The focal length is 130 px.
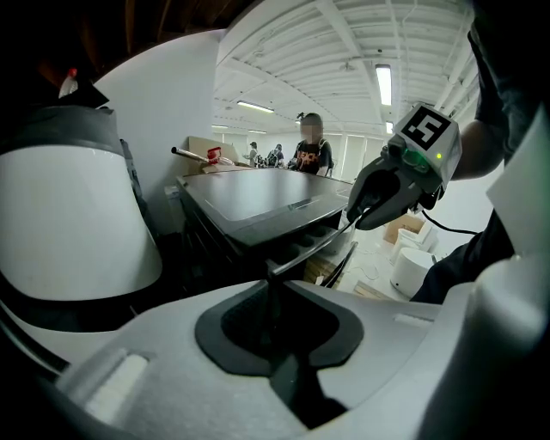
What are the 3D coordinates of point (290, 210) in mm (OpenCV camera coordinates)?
(22, -8, 183)

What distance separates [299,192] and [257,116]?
5703mm

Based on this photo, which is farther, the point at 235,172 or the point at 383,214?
the point at 235,172

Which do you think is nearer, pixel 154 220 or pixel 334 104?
pixel 154 220

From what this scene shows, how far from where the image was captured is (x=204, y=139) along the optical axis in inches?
46.84

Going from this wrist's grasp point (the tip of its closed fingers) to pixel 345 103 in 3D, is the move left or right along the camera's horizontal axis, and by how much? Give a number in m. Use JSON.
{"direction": "right", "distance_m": 1.884}

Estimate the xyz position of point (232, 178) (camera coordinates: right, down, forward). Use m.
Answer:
(-0.144, -0.131, 0.420)

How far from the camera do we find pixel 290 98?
287.4 cm

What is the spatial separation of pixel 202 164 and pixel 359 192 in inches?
34.88

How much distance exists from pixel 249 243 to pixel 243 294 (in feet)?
0.18

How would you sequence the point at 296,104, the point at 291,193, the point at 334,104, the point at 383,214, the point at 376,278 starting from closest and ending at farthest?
the point at 383,214 < the point at 291,193 < the point at 376,278 < the point at 334,104 < the point at 296,104

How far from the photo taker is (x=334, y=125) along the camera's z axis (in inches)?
171.95

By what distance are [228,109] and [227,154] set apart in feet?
13.09

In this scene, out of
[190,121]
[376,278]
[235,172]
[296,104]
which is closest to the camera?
[235,172]

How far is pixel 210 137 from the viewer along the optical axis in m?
1.27

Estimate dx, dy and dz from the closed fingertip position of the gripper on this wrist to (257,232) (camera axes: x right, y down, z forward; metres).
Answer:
(-0.027, -0.037, 0.028)

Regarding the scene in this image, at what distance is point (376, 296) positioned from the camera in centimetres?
116.1

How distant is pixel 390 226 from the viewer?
7.001 feet

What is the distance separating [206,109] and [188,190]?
4.954 feet

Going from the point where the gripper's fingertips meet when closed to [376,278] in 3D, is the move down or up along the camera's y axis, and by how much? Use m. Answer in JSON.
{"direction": "down", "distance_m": 0.789}

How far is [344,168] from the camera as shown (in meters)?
5.16

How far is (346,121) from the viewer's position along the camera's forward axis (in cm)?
374.8

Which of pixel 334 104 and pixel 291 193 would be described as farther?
pixel 334 104

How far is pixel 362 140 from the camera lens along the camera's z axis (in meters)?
4.22

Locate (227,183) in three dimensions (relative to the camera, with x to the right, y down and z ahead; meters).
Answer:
(-0.130, -0.092, 0.337)

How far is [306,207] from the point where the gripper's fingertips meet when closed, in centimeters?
12.0

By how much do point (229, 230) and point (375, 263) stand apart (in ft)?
7.69
